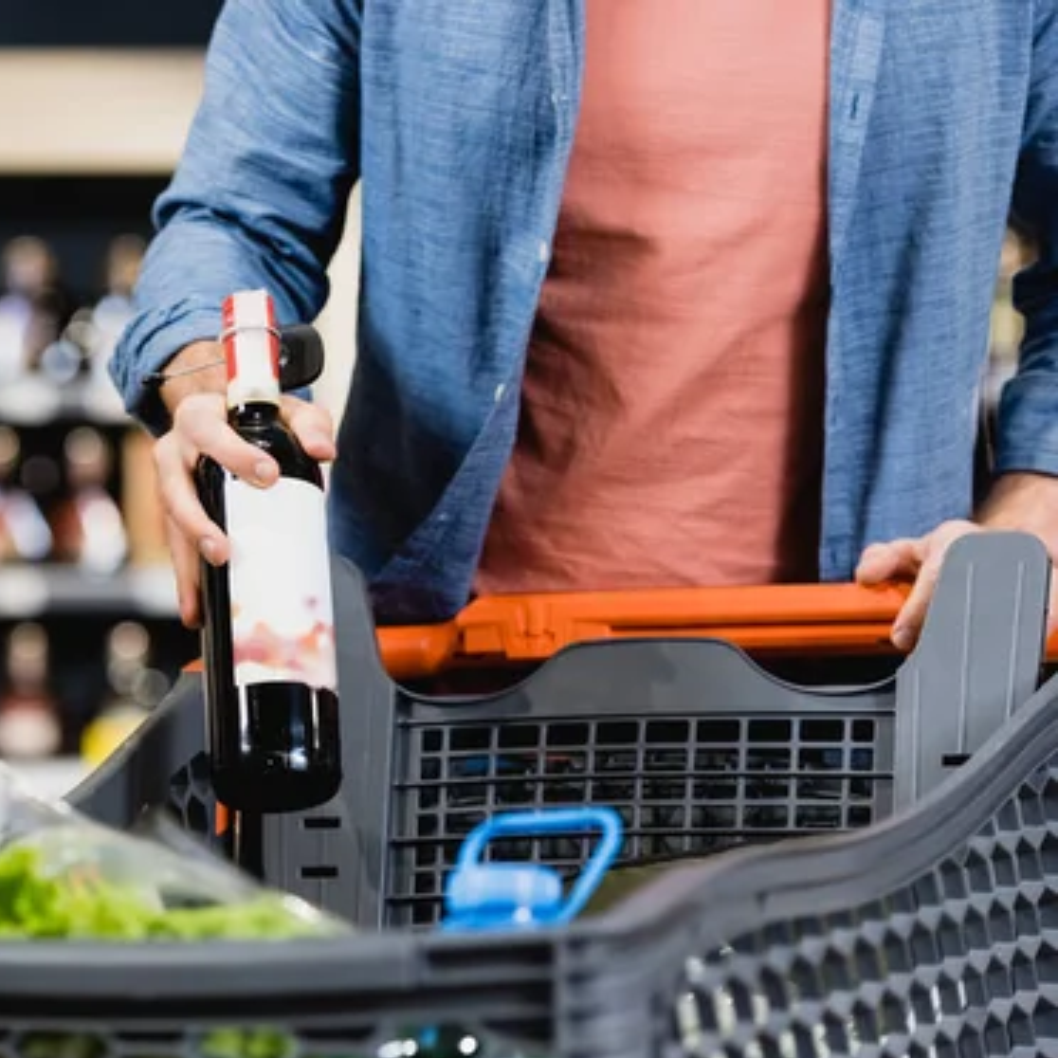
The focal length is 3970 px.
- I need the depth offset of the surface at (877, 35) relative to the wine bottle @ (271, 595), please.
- Something like 0.40m.
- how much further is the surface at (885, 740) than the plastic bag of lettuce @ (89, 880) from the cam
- Depth difference is 0.37m.
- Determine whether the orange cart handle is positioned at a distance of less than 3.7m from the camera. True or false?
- true
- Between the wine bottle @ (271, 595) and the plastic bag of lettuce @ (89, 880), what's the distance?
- About 0.37m, straight-line.
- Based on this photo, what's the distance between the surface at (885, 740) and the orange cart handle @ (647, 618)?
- Around 0.18m, point to point.
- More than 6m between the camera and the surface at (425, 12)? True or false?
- false
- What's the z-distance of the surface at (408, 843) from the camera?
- Close to 2.36m.
